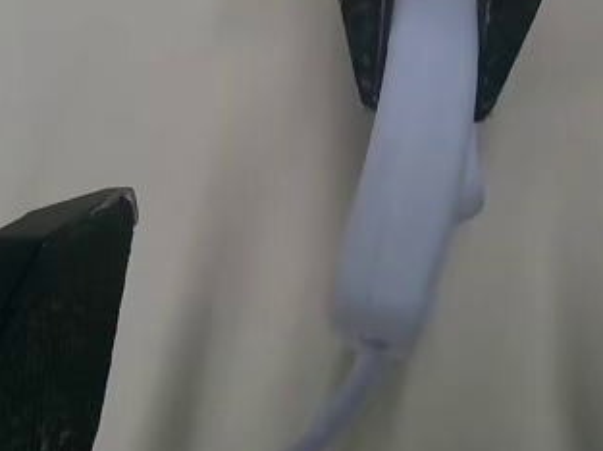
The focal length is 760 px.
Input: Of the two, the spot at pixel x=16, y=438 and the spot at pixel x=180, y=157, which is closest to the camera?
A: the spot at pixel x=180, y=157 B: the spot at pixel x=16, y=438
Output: B: the spot at pixel x=16, y=438
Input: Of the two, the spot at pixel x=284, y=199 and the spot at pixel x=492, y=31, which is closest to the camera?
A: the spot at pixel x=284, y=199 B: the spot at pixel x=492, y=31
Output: B: the spot at pixel x=492, y=31
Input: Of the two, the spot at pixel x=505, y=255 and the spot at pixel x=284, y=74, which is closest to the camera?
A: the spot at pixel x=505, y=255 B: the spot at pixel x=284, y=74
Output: A: the spot at pixel x=505, y=255
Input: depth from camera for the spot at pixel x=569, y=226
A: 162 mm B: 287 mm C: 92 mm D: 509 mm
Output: A: 162 mm
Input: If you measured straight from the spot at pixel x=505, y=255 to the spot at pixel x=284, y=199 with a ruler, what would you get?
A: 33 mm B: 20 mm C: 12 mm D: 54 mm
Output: D: 54 mm
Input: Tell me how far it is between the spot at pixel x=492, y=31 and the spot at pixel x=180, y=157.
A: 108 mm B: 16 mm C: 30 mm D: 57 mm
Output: A: 108 mm
